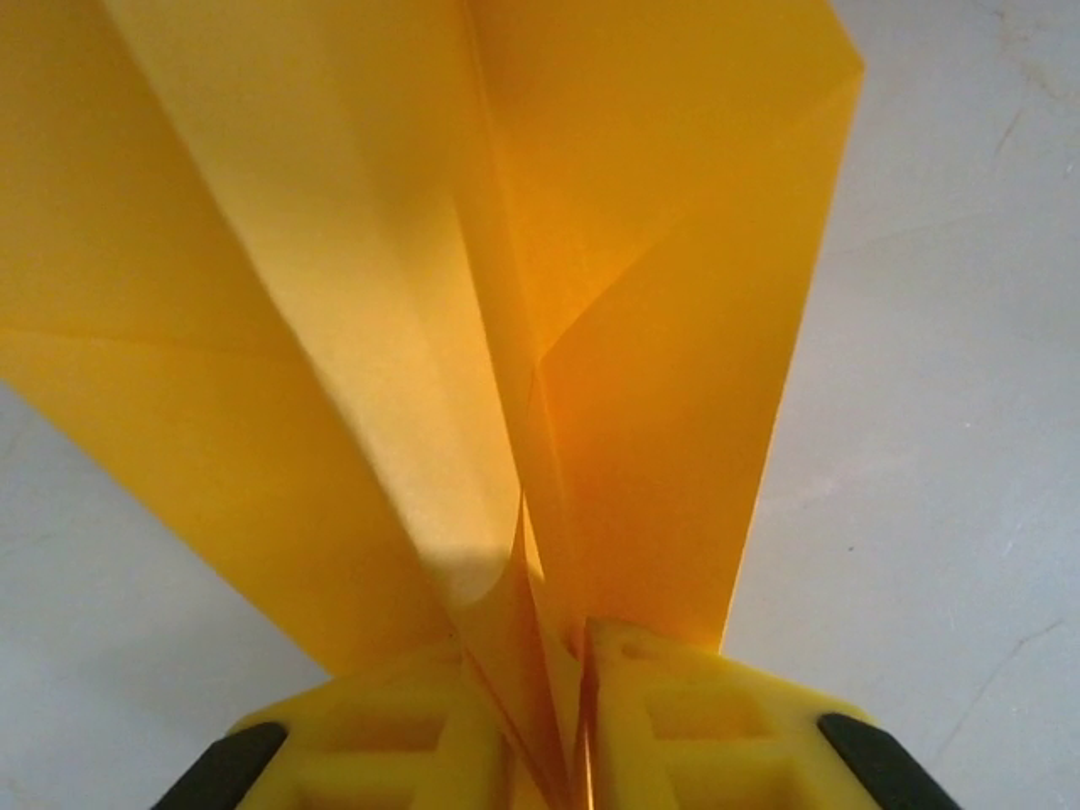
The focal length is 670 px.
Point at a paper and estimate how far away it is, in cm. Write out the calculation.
Position in the image: (485, 235)
Opposite edges: (32, 401), (777, 401)
Size in the image = 777 - 32 = 745 px
Actual size ≈ 10.5 cm
Depth = focal length · actual size / size in the image = 670 · 10.5 / 745 = 9.4 cm
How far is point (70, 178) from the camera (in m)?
0.09
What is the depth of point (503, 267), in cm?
9.0
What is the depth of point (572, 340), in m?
0.10
